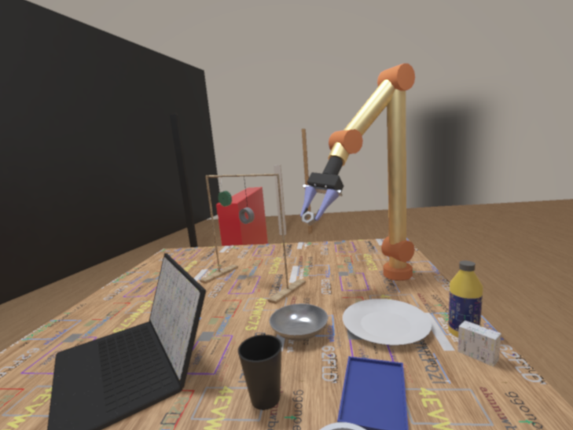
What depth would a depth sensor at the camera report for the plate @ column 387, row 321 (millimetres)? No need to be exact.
742 millimeters

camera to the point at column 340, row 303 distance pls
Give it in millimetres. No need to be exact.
856 millimeters

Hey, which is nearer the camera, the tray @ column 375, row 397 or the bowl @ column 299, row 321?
the tray

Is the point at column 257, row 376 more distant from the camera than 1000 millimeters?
nope

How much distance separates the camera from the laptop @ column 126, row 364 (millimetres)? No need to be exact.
651 millimeters

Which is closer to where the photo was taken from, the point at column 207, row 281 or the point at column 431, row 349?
the point at column 431, row 349

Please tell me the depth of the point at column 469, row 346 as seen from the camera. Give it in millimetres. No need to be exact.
600 millimeters

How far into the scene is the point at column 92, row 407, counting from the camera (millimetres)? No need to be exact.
541 millimeters

